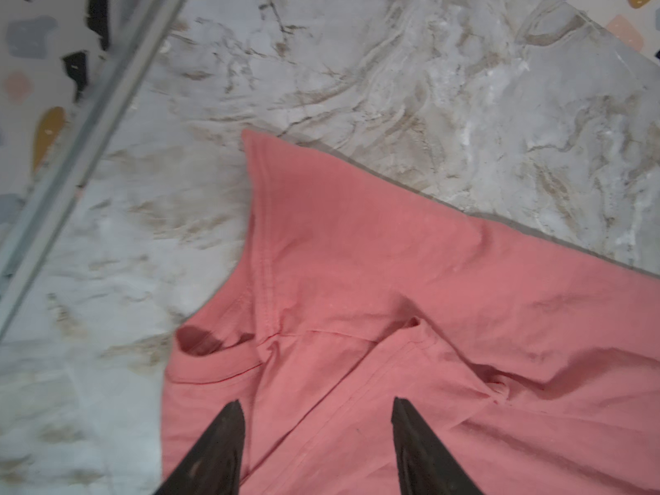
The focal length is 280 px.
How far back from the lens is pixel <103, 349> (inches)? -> 7.2 inches
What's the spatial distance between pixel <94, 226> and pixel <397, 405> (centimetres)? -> 22.2 centimetres
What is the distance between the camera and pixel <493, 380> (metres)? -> 0.239 metres
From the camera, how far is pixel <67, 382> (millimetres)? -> 176 millimetres
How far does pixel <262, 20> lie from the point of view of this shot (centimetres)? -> 23.5 centimetres
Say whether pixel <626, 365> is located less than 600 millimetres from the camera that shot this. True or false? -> True
